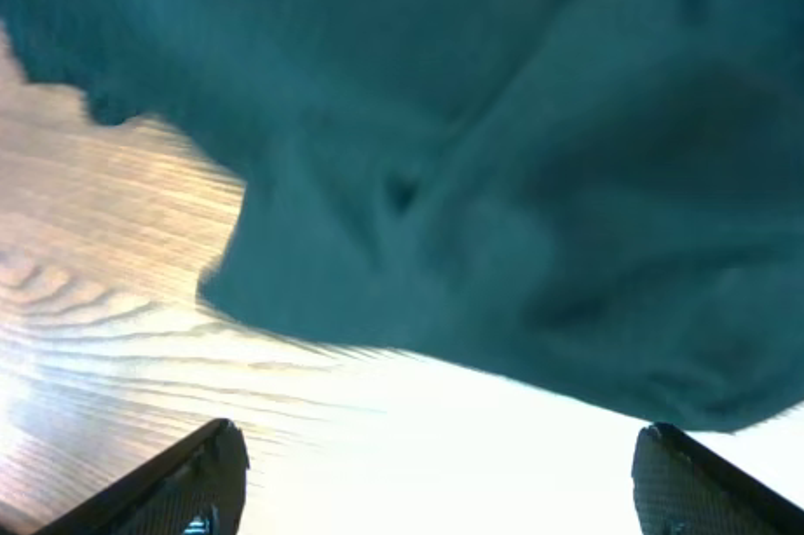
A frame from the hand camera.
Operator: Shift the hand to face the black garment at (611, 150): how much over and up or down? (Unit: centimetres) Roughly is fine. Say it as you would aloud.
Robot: six centimetres to the right; one centimetre up
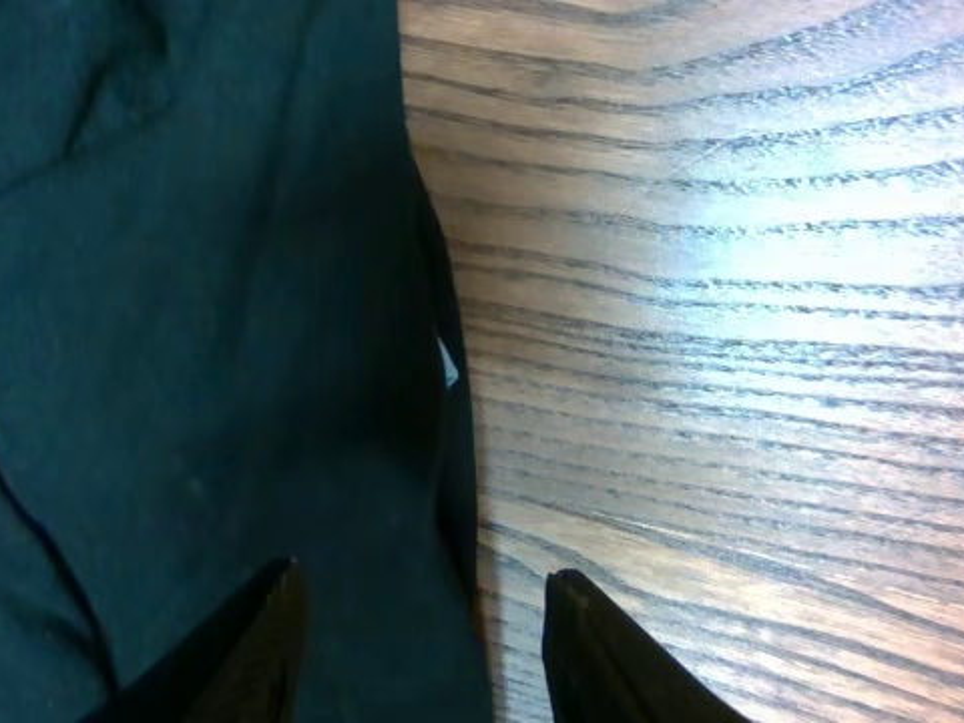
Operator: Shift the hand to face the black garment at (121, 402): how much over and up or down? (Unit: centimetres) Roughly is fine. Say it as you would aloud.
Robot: six centimetres to the left; one centimetre up
